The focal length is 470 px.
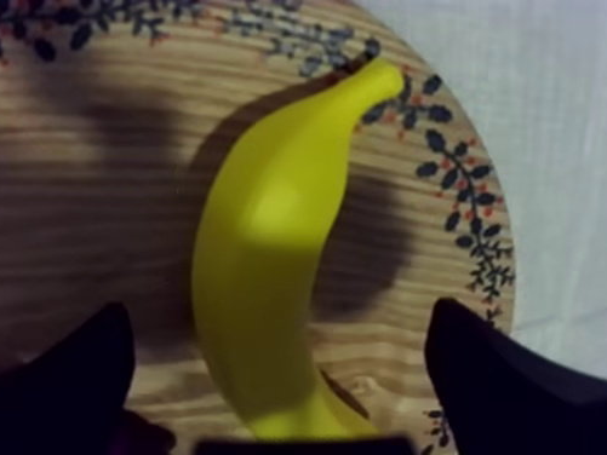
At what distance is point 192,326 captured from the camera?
0.533 ft

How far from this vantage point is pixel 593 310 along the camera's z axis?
0.242 m

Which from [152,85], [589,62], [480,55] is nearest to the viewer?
[152,85]

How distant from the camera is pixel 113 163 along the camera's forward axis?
135mm

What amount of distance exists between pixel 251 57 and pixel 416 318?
122 millimetres

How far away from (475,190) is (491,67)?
51 mm

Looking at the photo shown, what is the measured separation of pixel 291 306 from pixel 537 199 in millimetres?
135

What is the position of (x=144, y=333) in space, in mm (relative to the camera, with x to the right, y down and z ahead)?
(-57, 38, 158)

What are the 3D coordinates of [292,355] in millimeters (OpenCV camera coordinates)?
(-3, 39, 139)

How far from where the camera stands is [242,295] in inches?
5.00

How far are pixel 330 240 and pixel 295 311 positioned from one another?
39mm

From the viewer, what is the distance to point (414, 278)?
18.3cm

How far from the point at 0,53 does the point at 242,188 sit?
3.26 inches

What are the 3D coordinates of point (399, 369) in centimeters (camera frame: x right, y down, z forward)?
(4.3, 6.2, 19.7)

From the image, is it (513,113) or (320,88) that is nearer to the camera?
(320,88)

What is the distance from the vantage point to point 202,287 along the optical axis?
13.5cm

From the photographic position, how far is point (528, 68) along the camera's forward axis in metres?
0.176

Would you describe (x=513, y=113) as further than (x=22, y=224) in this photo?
Yes

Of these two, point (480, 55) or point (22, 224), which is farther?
point (480, 55)

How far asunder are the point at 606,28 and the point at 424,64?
0.124 metres

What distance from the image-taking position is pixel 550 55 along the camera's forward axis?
0.178 m

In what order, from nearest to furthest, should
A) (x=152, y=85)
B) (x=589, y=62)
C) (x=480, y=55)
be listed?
(x=152, y=85) → (x=480, y=55) → (x=589, y=62)

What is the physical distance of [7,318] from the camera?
141 millimetres
